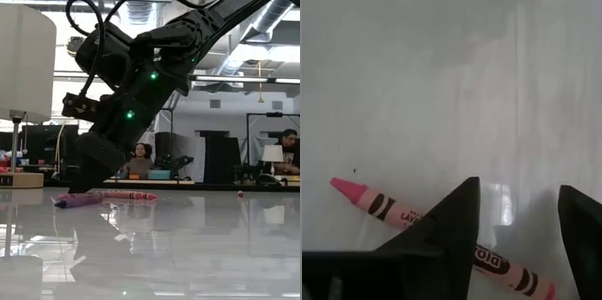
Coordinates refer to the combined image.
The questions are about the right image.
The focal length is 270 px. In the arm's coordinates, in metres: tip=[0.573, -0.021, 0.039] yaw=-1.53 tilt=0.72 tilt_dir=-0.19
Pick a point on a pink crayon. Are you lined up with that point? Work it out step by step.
Pink crayon: pixel (376, 202)
Where the gripper would land if lowered straight down: (513, 198)
Offset right in the image ≈ -0.053 m
Offset up in the image ≈ -0.004 m
Image right, in the arm's axes = (cos(yaw), sin(yaw)) = (cos(-1.53), sin(-1.53)) = (0.041, -0.999)
Image up, in the arm's axes = (-sin(yaw), cos(yaw)) = (0.999, 0.041)
Move = offset right · image right + offset up · image up = -0.053 · (0.041, -0.999) + (-0.004) · (0.999, 0.041) = (-0.006, 0.053) m
Goal = tip + move = (0.573, -0.021) + (-0.006, 0.053) = (0.567, 0.032) m
Length of the move = √((-0.006)² + 0.053²) = 0.053 m
Lined up (within 0.02 m)? 0.053 ≥ 0.02, so no
